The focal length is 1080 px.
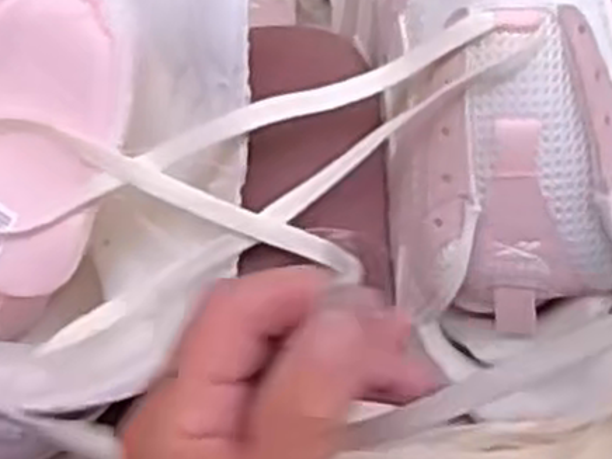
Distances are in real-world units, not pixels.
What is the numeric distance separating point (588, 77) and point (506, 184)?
0.049 meters

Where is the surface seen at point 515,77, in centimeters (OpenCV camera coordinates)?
(7.6, -5.5, 38.4)

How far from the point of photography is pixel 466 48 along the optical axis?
0.387 m

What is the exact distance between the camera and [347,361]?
11.20 inches

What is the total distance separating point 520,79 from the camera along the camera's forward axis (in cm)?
38.4

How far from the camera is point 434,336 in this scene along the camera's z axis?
0.438 meters

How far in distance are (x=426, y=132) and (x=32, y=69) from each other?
147mm

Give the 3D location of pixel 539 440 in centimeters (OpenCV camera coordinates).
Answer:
(9.2, 8.2, 42.7)

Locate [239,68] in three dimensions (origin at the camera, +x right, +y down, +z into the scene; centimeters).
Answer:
(-2.3, -5.6, 37.3)

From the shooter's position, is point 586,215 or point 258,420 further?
point 586,215

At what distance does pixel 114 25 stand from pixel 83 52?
15mm

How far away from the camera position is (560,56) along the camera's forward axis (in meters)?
0.384

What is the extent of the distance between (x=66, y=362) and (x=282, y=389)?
0.429ft

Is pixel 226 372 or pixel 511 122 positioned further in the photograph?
pixel 511 122

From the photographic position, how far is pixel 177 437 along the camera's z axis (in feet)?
0.924

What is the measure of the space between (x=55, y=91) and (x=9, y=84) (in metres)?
0.019

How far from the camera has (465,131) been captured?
39.1cm

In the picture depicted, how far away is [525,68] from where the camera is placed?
0.383m

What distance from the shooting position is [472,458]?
0.422 metres

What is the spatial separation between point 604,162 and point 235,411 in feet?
0.588
